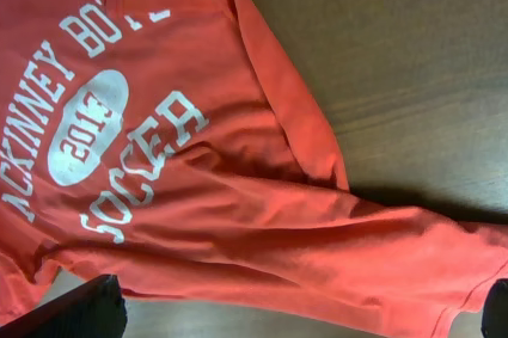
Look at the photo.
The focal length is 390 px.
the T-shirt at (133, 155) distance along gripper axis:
27 cm
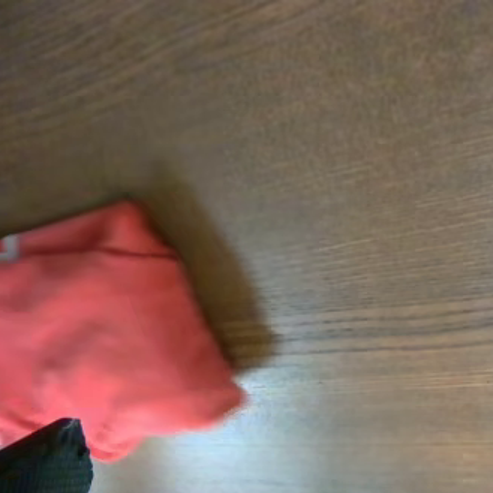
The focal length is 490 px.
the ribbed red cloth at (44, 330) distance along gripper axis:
16 cm
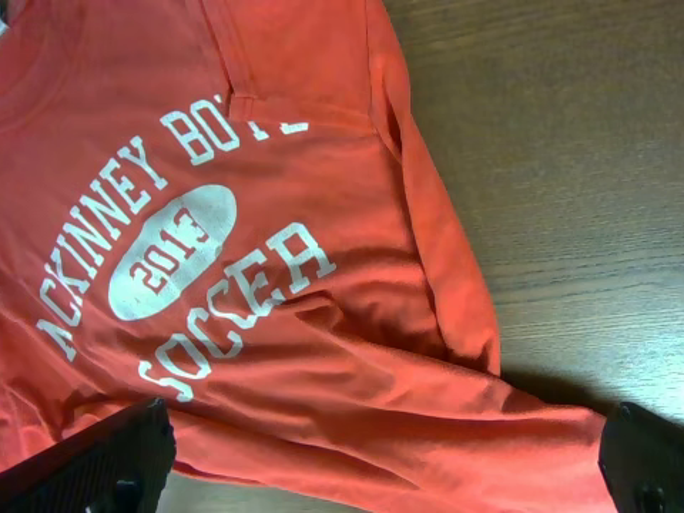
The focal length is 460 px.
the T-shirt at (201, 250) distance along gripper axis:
25 cm
